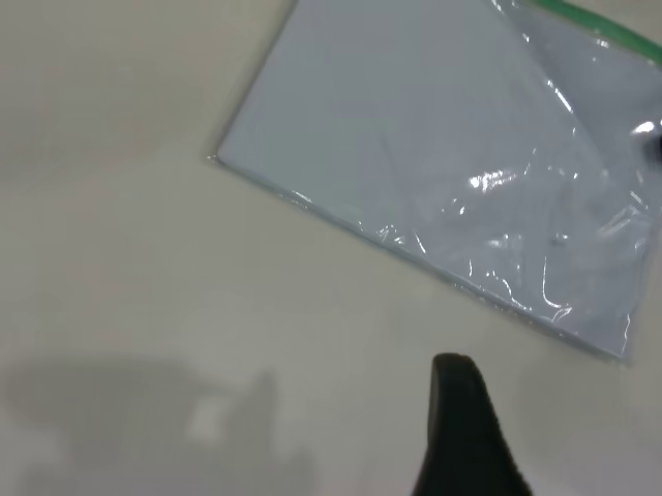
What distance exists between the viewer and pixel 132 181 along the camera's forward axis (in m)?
0.375

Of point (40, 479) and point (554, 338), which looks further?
point (554, 338)

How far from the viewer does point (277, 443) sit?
371 millimetres

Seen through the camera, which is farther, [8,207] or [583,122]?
[583,122]

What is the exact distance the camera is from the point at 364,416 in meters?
0.388

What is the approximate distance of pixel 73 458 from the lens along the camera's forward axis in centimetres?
34.0

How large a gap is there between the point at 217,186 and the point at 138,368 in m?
0.117

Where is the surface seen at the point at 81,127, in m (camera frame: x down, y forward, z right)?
(-0.075, 0.372, -0.150)

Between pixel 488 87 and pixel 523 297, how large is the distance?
150 mm

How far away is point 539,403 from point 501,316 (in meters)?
0.062

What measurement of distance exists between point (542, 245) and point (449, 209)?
0.236 feet

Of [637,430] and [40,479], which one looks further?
[637,430]

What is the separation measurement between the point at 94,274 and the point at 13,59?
13.4 centimetres

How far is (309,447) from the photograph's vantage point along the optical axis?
37.5 cm

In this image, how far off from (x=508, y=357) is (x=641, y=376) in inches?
4.04

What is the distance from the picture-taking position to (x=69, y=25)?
1.249 feet

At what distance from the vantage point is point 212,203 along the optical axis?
38.6 centimetres

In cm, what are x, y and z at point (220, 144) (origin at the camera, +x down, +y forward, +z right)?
(-6.9, 39.4, -7.3)

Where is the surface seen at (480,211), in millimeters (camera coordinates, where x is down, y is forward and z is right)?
(-30, 433, 97)

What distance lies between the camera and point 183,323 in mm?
368

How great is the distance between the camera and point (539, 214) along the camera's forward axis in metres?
0.444
